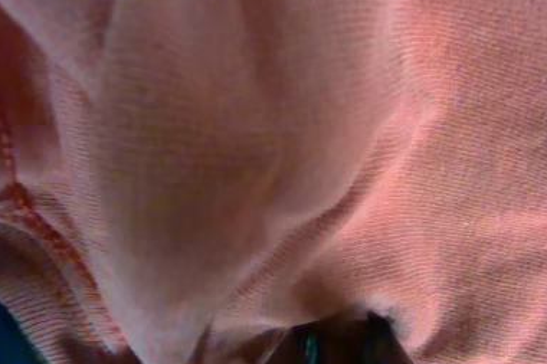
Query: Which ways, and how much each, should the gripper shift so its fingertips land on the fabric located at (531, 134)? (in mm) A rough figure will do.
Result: right 32 mm, up 45 mm and forward 2 mm
